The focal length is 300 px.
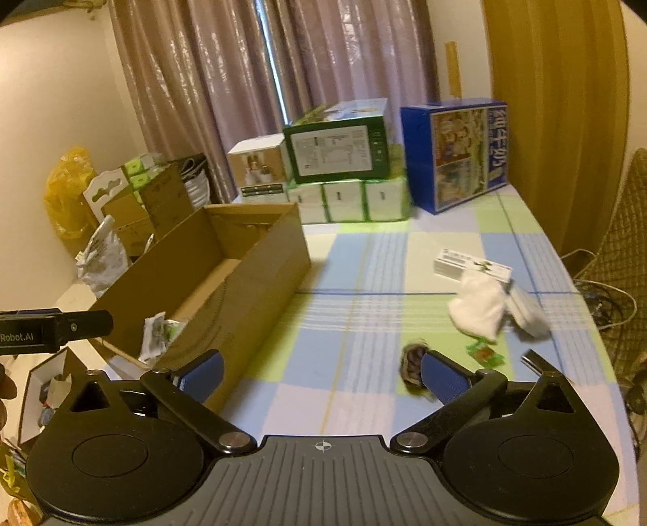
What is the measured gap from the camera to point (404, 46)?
3.722ft

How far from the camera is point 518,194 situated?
2.067ft

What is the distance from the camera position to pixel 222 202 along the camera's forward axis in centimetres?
181.0

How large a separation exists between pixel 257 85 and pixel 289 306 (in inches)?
56.86

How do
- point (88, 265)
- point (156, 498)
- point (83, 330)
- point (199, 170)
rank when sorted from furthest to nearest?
1. point (199, 170)
2. point (88, 265)
3. point (83, 330)
4. point (156, 498)

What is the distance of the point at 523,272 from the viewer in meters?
0.434

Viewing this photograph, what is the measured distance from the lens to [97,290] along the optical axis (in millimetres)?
1015

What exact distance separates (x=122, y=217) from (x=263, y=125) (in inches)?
36.07

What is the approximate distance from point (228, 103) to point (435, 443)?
183.9 cm

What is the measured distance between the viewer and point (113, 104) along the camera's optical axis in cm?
142.9

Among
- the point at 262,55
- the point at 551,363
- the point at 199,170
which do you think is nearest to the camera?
the point at 551,363

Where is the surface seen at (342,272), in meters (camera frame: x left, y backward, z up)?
(-0.034, -0.529, 0.012)

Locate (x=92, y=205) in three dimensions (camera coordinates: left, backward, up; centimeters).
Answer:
(116.1, -116.4, 37.3)

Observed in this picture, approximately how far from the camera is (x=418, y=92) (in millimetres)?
1276

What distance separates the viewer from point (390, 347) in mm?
388

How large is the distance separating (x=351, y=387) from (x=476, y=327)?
0.592 ft

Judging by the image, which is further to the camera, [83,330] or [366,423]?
[366,423]

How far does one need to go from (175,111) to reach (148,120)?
24.4 centimetres

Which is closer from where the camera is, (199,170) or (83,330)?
(83,330)

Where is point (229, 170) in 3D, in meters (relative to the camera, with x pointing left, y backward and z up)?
(0.580, -1.725, 0.672)

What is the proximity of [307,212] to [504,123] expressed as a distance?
53.7 cm

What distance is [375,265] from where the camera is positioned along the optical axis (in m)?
0.526

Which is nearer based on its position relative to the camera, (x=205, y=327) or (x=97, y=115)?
(x=205, y=327)
